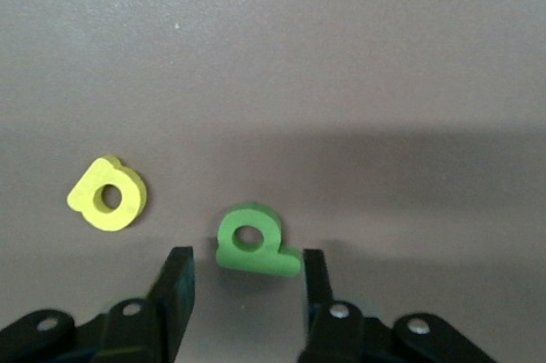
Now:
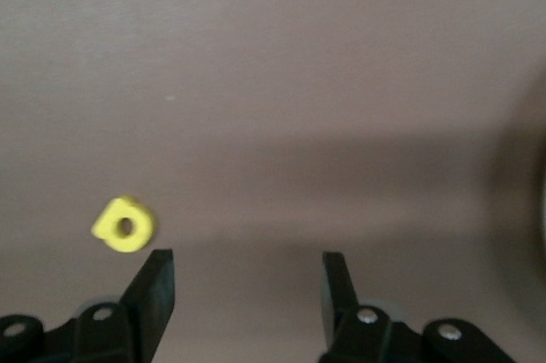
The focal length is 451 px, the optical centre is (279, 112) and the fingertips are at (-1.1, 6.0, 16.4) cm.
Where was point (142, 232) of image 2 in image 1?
[129, 205]
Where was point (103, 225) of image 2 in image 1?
[82, 193]
